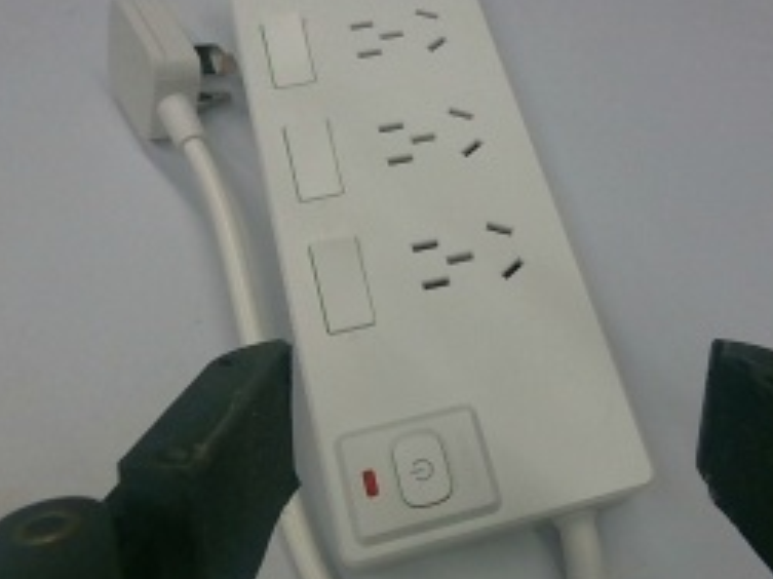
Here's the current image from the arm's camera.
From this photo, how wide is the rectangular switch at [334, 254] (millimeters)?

14 millimeters

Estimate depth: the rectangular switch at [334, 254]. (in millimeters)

196 millimeters

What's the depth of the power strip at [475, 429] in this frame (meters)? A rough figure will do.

0.18 meters

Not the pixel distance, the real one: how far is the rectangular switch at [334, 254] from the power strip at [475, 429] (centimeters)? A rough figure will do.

7 centimeters

